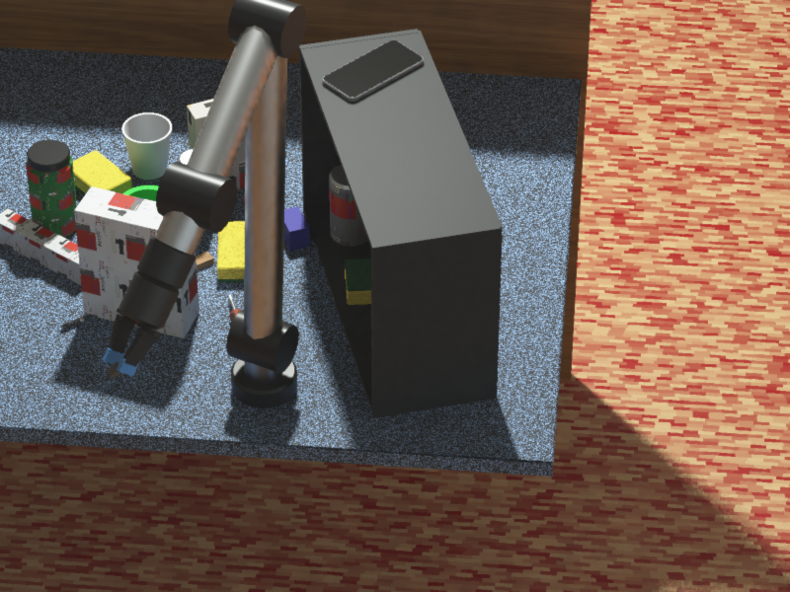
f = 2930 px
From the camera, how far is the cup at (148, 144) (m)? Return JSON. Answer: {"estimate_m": 4.65}
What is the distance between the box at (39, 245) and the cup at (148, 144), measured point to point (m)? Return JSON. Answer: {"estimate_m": 0.26}
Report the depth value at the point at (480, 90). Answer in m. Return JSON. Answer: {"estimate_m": 4.89}
